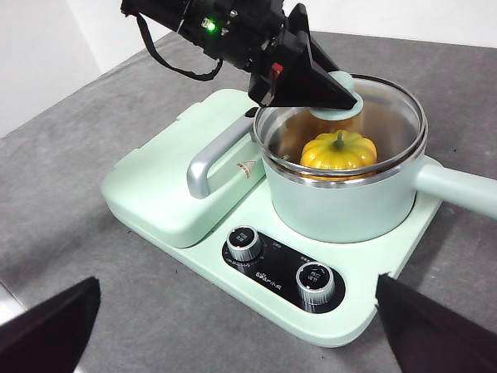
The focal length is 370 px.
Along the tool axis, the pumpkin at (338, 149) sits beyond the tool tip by 28.2 cm.
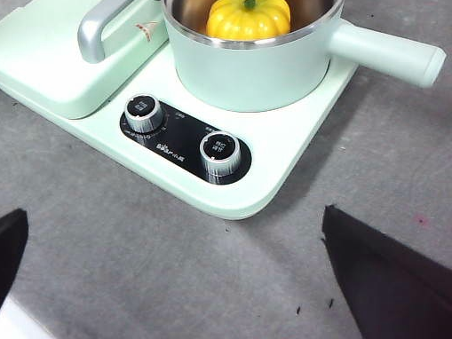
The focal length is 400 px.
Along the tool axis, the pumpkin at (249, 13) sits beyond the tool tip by 28.3 cm.
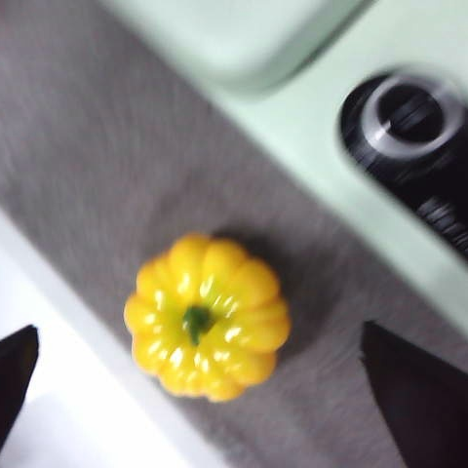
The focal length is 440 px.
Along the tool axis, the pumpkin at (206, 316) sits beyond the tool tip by 7.6 cm.
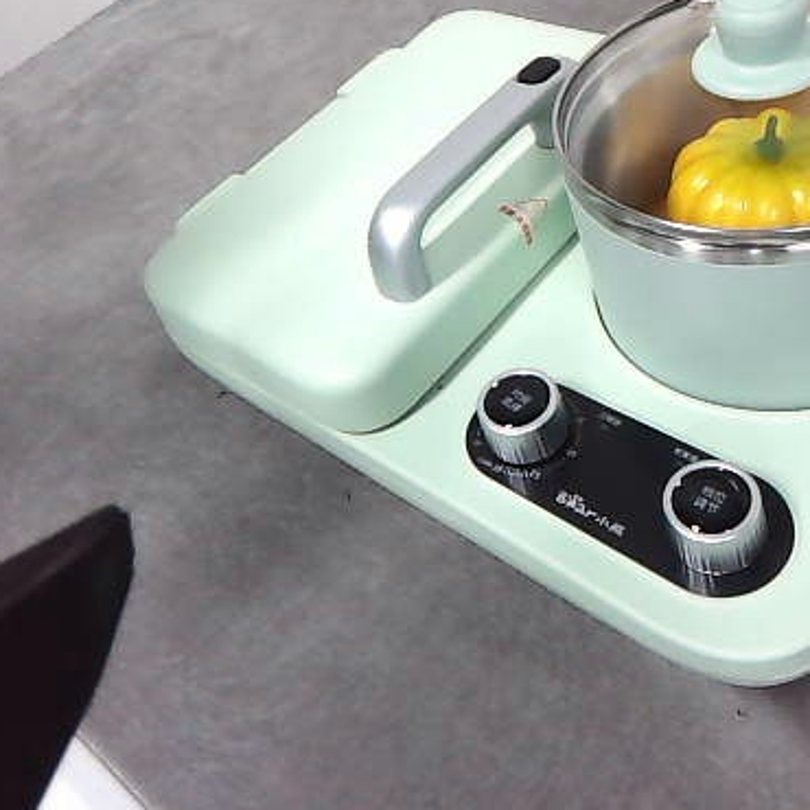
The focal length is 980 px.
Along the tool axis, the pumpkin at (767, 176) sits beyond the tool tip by 27.6 cm.
